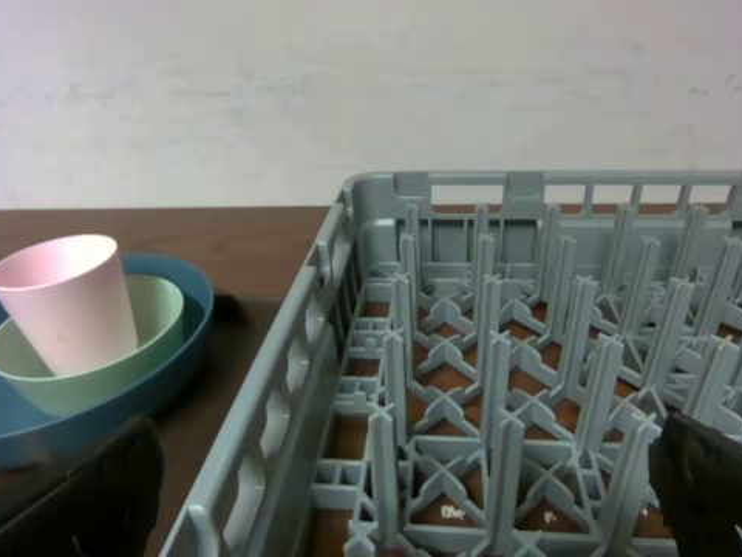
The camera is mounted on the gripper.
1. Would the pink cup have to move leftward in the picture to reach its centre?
no
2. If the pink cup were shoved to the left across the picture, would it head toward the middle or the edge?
the edge
